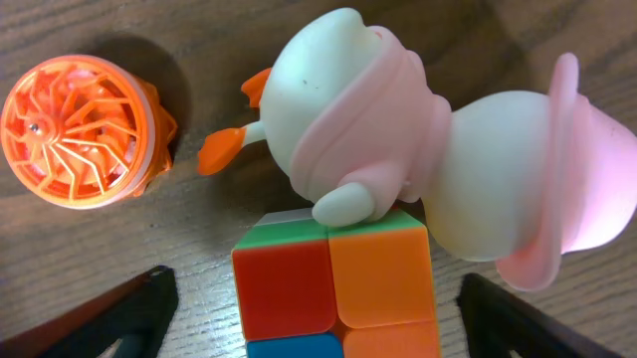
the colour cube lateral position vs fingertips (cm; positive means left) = -0.5
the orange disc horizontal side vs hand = left
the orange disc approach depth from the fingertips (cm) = 2.9
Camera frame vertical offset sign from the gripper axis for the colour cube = up
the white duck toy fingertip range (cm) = 6.5
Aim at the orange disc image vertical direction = up
